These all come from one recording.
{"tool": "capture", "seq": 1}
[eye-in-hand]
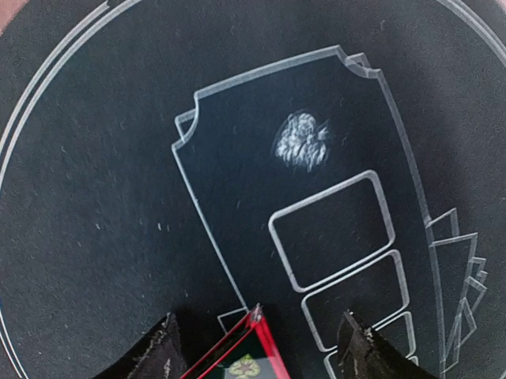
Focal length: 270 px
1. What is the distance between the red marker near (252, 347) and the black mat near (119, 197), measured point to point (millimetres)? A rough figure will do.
about 76 mm
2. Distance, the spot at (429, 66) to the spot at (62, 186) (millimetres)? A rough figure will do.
about 165 mm
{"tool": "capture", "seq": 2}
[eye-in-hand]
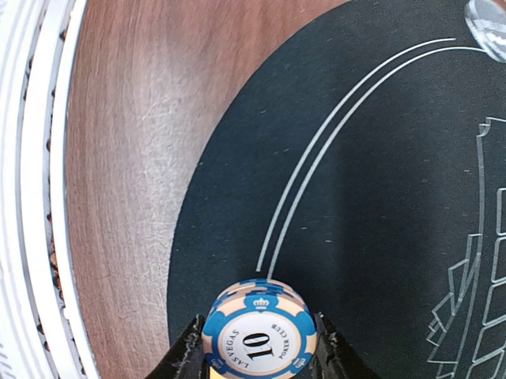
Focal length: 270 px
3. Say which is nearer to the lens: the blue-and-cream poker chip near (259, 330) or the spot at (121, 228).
the blue-and-cream poker chip near (259, 330)
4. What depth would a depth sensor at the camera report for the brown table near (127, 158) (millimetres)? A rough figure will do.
about 131 mm
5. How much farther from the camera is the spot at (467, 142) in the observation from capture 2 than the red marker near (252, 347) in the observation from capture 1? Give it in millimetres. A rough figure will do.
40 mm
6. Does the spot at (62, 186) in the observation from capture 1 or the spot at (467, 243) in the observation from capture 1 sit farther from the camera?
the spot at (467, 243) in the observation from capture 1
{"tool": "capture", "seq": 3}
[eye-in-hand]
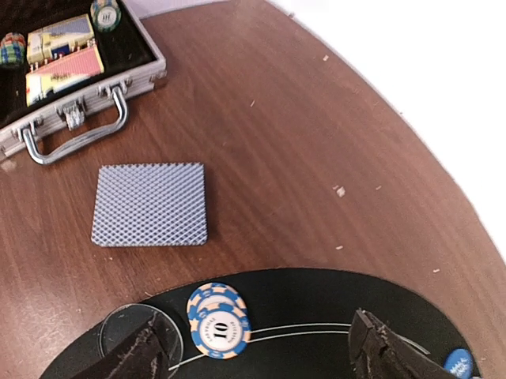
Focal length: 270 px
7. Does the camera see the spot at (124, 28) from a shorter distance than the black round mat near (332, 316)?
no
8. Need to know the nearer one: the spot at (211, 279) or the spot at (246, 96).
the spot at (211, 279)
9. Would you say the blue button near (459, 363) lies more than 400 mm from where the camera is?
no
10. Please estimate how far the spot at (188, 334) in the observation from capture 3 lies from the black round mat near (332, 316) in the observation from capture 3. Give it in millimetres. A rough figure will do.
about 111 mm
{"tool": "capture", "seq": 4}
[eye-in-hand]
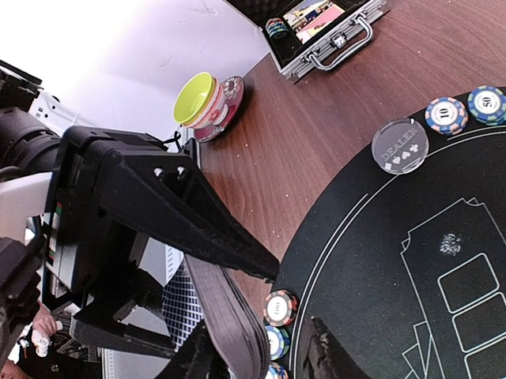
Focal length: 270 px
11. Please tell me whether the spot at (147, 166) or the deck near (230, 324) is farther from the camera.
the spot at (147, 166)
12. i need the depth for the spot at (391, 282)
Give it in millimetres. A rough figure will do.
about 205 mm
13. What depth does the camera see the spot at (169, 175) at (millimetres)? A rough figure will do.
about 115 mm
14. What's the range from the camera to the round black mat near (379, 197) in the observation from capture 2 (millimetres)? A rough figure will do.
about 131 mm
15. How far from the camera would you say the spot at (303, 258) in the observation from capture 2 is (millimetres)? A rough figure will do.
about 130 mm
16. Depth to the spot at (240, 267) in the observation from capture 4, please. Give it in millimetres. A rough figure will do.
about 101 mm
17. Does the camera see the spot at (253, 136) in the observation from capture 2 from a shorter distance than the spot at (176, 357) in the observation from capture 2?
no
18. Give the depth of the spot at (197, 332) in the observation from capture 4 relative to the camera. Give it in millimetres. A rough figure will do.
about 78 mm
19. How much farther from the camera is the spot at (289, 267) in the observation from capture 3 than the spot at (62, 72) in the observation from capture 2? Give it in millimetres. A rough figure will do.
74 mm
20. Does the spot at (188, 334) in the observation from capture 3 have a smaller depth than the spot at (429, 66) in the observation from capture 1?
no
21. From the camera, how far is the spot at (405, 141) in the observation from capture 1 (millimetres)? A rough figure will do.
about 98 mm
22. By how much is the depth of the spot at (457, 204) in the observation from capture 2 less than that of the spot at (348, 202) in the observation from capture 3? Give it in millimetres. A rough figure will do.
111 mm
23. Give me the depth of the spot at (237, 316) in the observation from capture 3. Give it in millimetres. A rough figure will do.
about 169 mm
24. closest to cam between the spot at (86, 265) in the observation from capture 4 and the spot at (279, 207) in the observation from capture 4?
the spot at (86, 265) in the observation from capture 4
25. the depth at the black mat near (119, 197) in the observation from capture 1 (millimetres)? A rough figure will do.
about 87 mm
